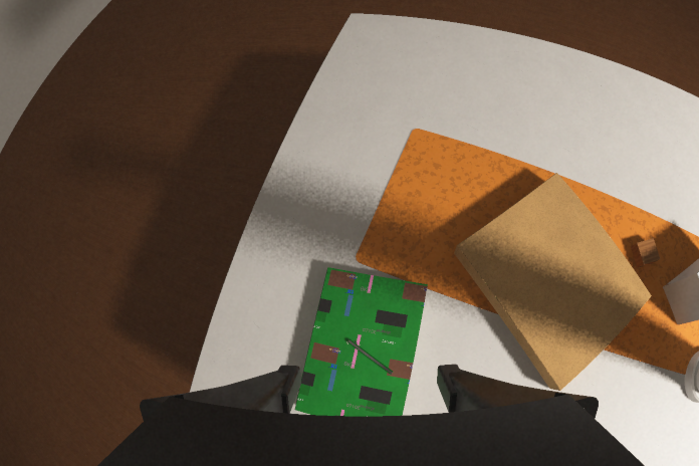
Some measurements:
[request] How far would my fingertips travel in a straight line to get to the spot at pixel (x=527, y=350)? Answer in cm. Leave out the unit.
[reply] 35.4
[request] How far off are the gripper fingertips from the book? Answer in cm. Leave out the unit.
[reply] 30.9
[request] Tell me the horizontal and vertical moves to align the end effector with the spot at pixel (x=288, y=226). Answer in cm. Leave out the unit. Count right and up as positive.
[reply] [-12.4, 4.1]
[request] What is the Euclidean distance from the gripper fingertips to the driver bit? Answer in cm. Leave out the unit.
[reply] 30.2
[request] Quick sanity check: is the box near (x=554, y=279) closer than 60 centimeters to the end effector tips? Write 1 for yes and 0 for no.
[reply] 1
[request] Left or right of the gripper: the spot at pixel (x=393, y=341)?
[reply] right
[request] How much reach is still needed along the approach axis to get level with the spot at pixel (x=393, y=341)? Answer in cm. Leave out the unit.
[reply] 28.7
